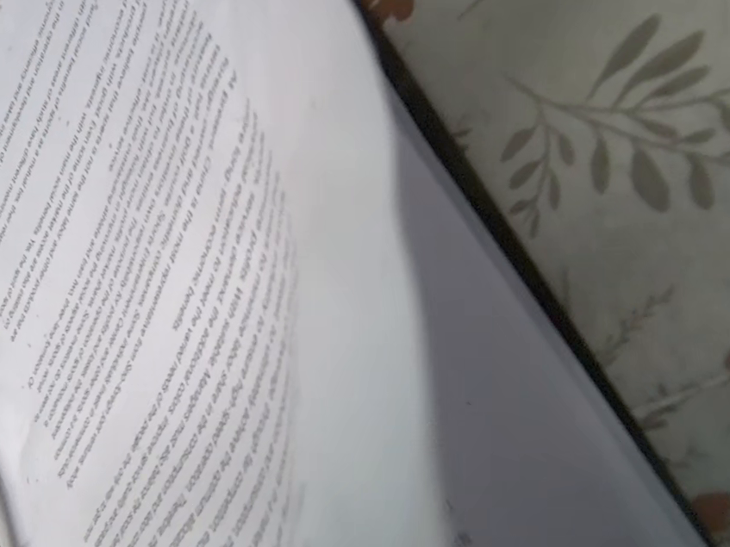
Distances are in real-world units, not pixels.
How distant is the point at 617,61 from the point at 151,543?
0.519 ft

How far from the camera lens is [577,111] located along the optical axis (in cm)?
11.8

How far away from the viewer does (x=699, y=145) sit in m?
0.11

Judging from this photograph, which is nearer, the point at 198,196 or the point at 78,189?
the point at 198,196

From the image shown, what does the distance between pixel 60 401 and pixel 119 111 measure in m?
0.09

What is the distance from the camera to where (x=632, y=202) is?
112 mm

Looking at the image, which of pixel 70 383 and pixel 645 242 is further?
pixel 70 383

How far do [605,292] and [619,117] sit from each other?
2.9 cm

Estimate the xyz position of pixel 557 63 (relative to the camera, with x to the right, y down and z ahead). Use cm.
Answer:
(3.5, -3.6, 12.1)

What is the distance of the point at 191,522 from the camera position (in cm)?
15.0

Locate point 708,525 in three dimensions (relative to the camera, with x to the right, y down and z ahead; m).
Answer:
(0.057, 0.040, 0.100)

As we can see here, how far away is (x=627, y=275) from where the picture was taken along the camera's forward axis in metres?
0.11

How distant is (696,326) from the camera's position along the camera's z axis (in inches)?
4.12

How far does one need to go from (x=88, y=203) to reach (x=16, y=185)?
0.05 metres

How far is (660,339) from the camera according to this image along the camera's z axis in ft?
0.35

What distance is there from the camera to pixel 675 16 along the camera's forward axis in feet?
0.37

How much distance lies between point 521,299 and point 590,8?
0.167ft

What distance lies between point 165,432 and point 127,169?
0.251ft

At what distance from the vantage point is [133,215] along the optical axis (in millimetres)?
174

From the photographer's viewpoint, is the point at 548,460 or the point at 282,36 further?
the point at 282,36

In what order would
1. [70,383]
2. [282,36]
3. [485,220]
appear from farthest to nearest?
[70,383]
[282,36]
[485,220]

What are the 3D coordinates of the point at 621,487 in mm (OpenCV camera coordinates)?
(45, 36, 105)

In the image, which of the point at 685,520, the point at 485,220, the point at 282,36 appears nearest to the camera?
the point at 685,520
